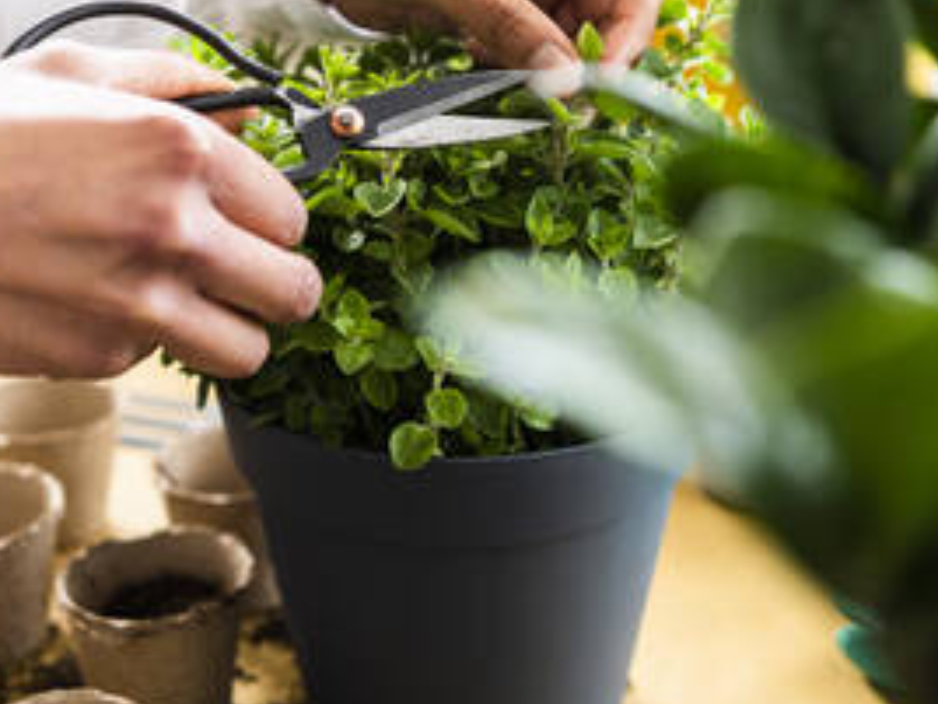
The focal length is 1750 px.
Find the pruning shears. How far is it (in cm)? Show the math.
Pixel: (320, 120)
Endpoints: (19, 36), (537, 127)
Apparent size = √((537 - 19)² + (127 - 36)²) = 526 px
Real size ≈ 17.0 cm
Distance from the camera = focal length · real size / apparent size = 1750 · 17.0 / 526 = 56.6 cm
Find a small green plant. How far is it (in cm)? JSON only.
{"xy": [460, 222], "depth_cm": 54.8}
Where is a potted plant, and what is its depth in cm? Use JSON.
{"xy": [446, 467], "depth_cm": 53.7}
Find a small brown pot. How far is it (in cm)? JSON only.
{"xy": [162, 642], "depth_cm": 61.2}
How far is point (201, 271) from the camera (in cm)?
52.2
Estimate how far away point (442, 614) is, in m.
0.569
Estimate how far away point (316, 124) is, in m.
0.563
